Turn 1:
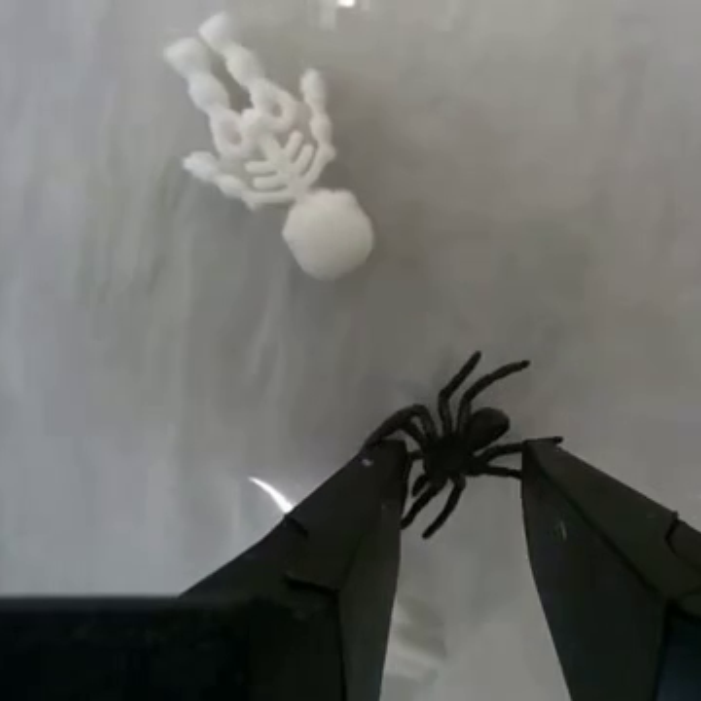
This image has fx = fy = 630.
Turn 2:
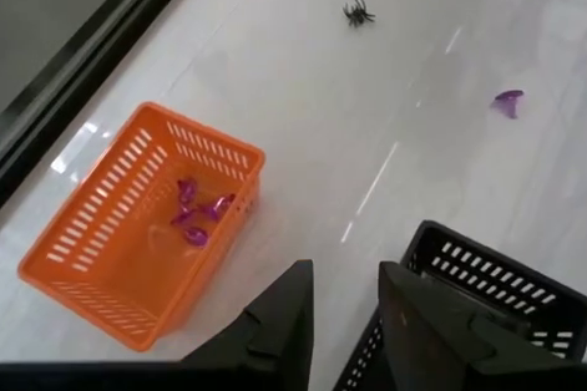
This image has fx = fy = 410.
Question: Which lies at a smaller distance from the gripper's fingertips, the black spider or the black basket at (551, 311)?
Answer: black basket

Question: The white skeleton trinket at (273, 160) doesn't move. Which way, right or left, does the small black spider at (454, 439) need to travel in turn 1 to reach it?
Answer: left

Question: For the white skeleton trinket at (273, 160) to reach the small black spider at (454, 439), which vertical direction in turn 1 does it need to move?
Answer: down

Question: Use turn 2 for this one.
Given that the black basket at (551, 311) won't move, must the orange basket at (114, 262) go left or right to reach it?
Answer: right

